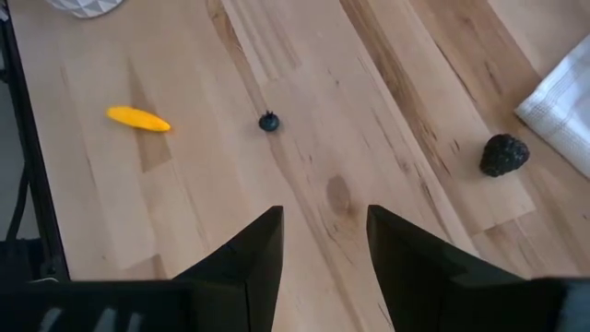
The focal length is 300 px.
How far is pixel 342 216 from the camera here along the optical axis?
0.690ft

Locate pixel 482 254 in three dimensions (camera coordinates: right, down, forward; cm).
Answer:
(11.5, 5.6, 18.7)

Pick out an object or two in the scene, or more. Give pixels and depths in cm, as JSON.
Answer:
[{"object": "dark bumpy berry", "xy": [504, 154], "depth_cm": 17.7}, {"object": "small dark berry", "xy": [268, 122], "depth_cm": 22.4}]

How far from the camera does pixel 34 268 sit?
252mm

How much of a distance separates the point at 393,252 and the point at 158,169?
0.750 ft

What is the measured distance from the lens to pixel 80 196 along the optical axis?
0.271 m

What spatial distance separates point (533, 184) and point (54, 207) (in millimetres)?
389

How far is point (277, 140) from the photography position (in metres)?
0.232

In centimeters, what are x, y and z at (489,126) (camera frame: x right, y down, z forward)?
(12.5, -2.6, 19.6)

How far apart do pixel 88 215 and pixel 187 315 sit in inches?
11.51

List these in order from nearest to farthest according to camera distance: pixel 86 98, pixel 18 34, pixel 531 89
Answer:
pixel 531 89, pixel 86 98, pixel 18 34

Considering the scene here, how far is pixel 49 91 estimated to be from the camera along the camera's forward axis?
29.9cm

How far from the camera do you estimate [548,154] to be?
0.185 m

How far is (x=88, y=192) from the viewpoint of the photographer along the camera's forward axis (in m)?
0.270

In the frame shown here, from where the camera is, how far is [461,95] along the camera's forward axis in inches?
8.00

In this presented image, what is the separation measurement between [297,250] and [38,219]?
0.831 ft

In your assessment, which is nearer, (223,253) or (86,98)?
(223,253)

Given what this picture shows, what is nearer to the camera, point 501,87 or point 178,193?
point 501,87
